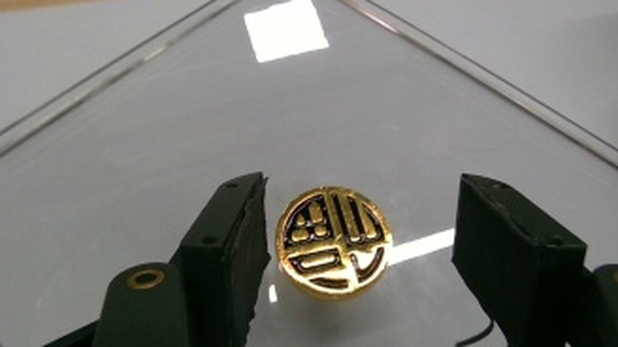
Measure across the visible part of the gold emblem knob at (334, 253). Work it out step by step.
Real size: about 3.0 cm
Opposite edges: (334, 187), (334, 297)
Apparent size = 297 - 187 = 110 px
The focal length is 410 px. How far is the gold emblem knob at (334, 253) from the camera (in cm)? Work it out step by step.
Distance = focal length * real size / apparent size = 410 * 3.0 / 110 = 11.2 cm
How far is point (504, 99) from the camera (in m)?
0.19
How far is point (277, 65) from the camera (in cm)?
18.8
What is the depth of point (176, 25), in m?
0.19
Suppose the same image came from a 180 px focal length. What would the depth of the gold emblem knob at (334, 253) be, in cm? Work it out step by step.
Distance = focal length * real size / apparent size = 180 * 3.0 / 110 = 4.9 cm
